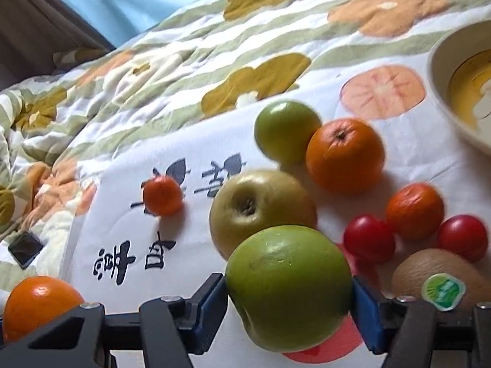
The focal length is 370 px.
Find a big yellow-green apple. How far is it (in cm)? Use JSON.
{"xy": [261, 205], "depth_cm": 22.8}
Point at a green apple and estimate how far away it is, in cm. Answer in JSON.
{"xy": [287, 287], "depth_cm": 11.8}
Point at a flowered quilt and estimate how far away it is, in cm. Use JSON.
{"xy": [121, 88], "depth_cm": 99.3}
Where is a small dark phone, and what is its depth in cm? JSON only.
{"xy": [26, 249], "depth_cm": 73.0}
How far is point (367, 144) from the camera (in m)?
0.255
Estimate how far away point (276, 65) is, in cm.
76.9
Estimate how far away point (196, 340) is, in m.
0.094
